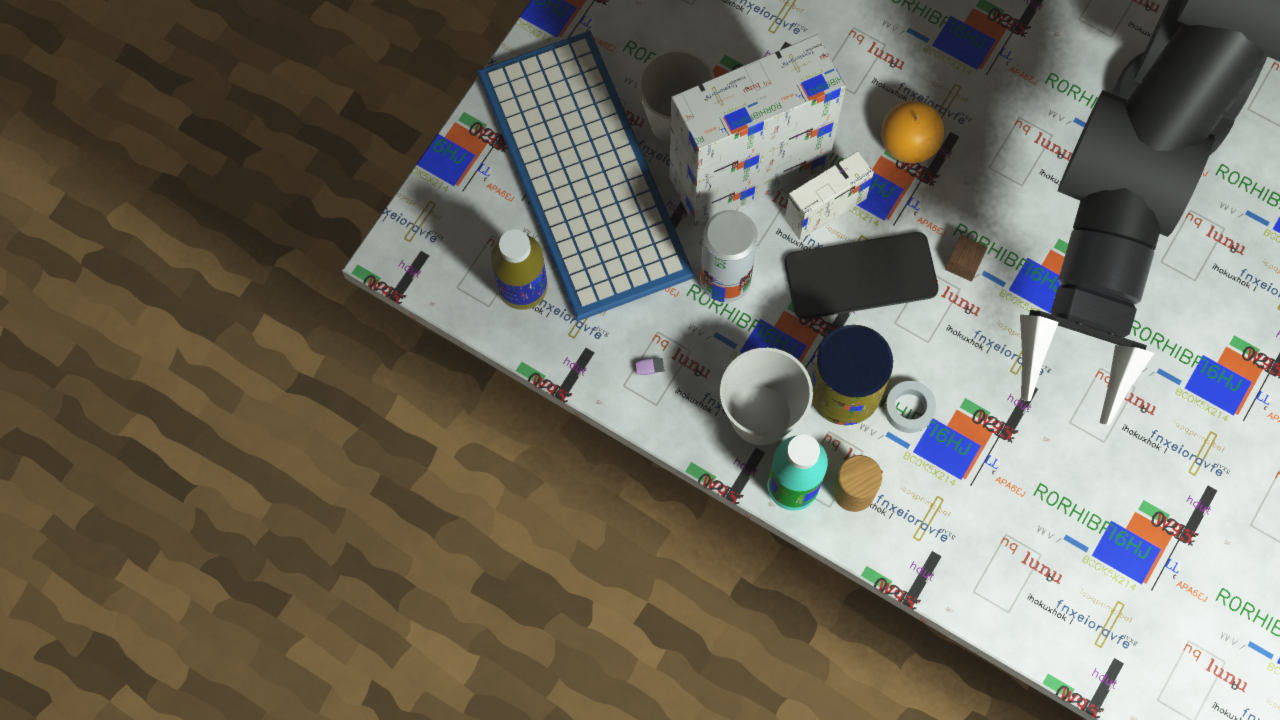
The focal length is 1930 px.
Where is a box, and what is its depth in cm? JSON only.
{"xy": [828, 195], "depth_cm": 195.7}
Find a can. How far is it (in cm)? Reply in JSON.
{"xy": [850, 374], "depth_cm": 186.4}
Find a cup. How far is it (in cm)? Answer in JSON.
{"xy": [669, 82], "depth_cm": 203.8}
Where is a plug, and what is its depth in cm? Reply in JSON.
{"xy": [649, 366], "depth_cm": 197.2}
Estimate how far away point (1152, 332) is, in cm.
199.0
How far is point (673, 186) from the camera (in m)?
2.04
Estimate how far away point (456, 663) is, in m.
2.77
